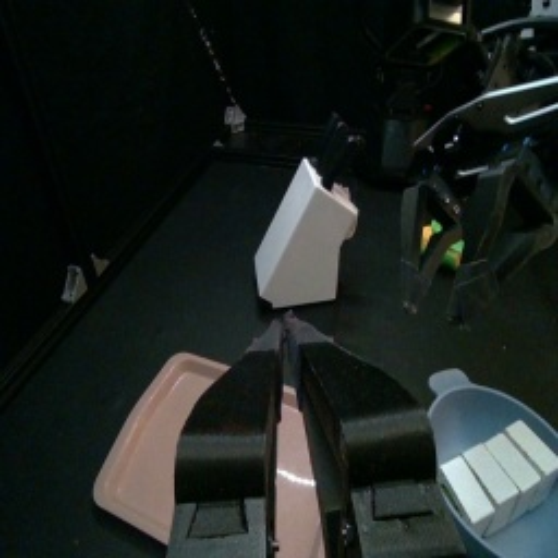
What's the distance to the surface at <356, 35> from the camera position? Answer in cm. No need to be exact. -> 80
what depth is the bowl at <465, 413> at
Answer in cm. No need to be exact. -> 34
